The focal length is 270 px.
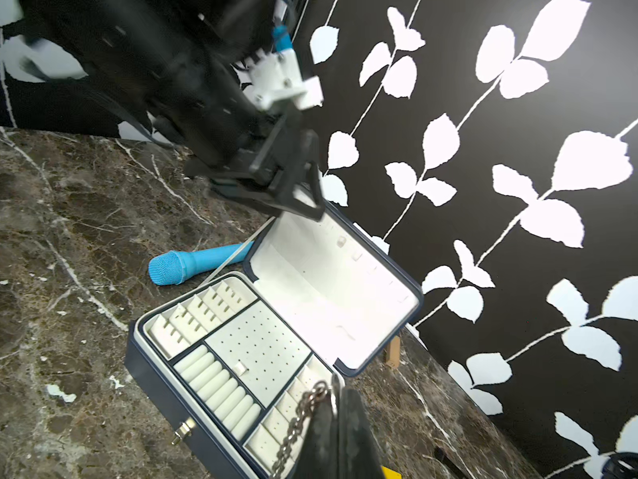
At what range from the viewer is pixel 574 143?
17.12 inches

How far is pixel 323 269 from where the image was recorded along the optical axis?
1.293ft

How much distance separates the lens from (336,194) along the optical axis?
0.73m

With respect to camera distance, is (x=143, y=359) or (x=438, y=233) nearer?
(x=143, y=359)

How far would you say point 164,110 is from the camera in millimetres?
155

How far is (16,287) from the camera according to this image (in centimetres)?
33.6

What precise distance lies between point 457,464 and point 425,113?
63.2 centimetres

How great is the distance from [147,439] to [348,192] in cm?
58.4

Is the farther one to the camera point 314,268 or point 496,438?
point 496,438

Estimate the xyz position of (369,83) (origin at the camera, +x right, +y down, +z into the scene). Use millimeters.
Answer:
(121, -341, 634)

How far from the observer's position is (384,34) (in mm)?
598

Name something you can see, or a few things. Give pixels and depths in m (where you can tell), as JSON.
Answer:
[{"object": "jewelry chain", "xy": [299, 423]}, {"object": "white tray", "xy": [221, 327], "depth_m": 0.341}]

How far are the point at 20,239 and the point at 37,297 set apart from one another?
0.10m

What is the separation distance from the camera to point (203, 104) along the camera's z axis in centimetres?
16.0

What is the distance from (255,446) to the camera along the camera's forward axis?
0.888 feet

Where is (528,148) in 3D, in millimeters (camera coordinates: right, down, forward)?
(387, -156, 473)

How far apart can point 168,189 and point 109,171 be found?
98 mm

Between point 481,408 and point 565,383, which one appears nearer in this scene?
point 565,383
